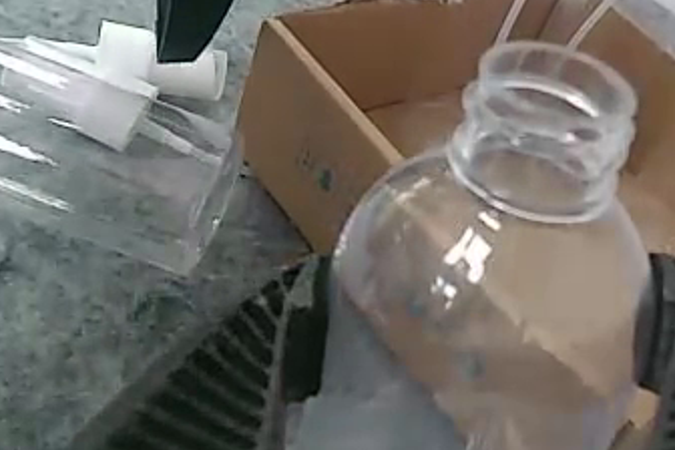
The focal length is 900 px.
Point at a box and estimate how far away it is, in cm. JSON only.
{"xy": [388, 57], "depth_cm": 32.8}
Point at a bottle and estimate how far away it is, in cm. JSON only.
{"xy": [491, 272], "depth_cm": 12.0}
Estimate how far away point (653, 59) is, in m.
0.35
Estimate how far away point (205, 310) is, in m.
0.25
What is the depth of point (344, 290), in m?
0.13
